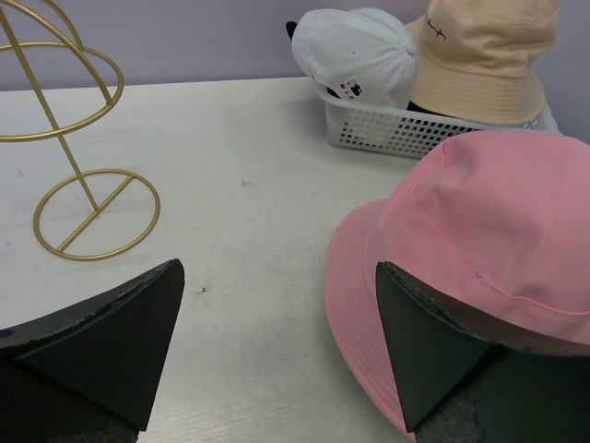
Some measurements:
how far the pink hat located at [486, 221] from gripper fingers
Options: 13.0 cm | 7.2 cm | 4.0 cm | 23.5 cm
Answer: 13.0 cm
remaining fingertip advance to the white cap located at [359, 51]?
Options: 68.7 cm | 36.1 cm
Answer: 36.1 cm
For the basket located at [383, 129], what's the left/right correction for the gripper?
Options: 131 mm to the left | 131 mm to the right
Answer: 131 mm to the right
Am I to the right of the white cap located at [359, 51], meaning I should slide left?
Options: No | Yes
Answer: No
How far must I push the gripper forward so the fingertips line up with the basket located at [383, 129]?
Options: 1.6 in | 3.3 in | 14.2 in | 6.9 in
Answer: 14.2 in
